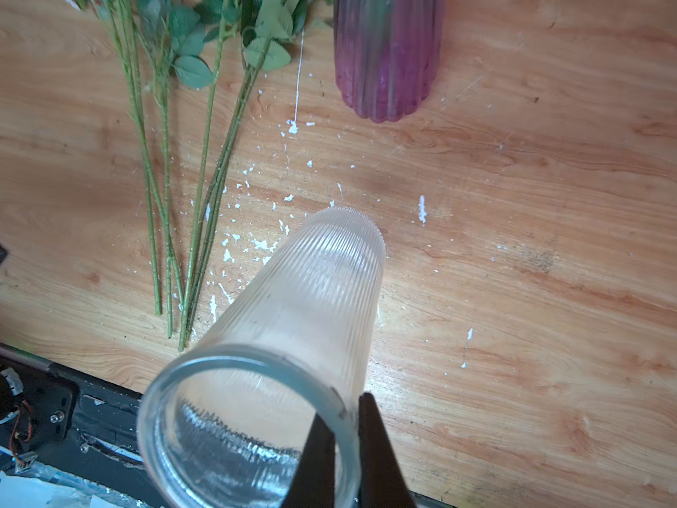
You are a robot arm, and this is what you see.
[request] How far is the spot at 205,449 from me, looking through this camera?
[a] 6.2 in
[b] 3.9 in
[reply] [b] 3.9 in
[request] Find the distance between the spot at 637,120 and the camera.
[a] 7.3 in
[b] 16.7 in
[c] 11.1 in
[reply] [c] 11.1 in
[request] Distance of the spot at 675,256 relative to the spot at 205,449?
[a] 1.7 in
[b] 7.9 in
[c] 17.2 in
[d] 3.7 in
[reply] [c] 17.2 in
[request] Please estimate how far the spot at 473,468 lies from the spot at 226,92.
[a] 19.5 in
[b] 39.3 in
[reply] [a] 19.5 in
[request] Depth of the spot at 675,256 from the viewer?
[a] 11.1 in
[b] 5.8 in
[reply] [a] 11.1 in
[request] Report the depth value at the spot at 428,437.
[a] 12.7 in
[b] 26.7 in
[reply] [a] 12.7 in
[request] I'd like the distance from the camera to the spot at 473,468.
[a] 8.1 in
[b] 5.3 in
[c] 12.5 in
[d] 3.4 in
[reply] [c] 12.5 in
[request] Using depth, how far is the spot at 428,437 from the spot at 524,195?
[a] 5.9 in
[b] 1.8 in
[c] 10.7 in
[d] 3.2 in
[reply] [c] 10.7 in
